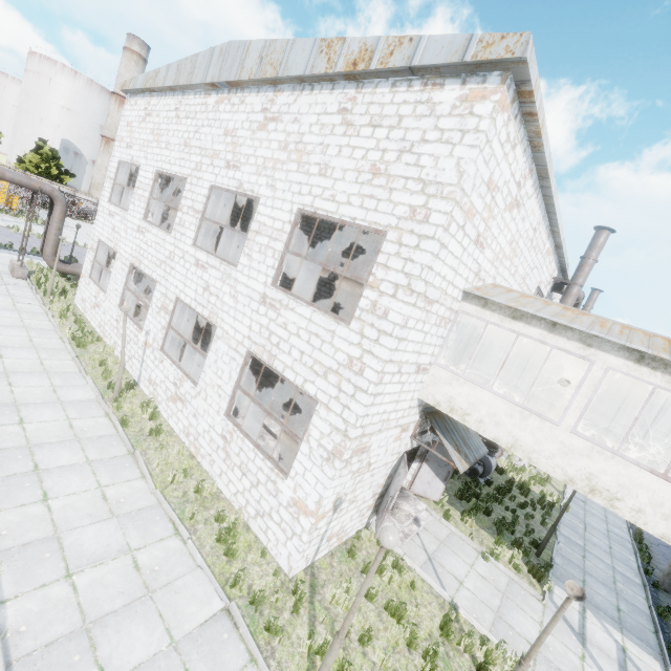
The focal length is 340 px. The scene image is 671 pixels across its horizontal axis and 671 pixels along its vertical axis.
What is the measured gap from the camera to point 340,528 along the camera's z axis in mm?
8719

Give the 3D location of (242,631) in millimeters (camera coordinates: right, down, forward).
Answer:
(-1705, 5442, 6164)

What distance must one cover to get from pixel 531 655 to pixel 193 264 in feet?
42.4

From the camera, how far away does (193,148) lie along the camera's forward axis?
12.1 meters

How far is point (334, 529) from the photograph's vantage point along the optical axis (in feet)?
27.8

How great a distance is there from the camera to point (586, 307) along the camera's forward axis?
25969 millimetres

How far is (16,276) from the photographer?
60.3 feet

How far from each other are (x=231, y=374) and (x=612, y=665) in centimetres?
1275

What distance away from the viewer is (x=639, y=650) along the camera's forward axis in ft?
31.7

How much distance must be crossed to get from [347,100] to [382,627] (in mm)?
11995

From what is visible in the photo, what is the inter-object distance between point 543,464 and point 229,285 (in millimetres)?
9187

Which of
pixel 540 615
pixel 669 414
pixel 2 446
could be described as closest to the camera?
pixel 2 446

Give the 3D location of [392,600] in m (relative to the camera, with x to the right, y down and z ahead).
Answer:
(1.31, 6.07, 7.69)

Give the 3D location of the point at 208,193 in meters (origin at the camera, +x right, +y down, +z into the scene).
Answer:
(-4.29, -4.78, 11.29)

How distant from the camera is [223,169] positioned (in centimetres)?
1079

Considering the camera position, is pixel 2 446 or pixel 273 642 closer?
pixel 273 642

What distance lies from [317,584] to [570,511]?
52.7 ft

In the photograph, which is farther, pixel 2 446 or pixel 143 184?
pixel 143 184

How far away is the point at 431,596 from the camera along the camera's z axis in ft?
28.5

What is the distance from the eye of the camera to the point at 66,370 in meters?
12.0

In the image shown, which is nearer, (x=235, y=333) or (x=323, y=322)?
(x=323, y=322)

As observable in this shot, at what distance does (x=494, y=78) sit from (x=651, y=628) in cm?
1657

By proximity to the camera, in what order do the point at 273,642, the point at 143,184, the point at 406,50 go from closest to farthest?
the point at 273,642 < the point at 406,50 < the point at 143,184
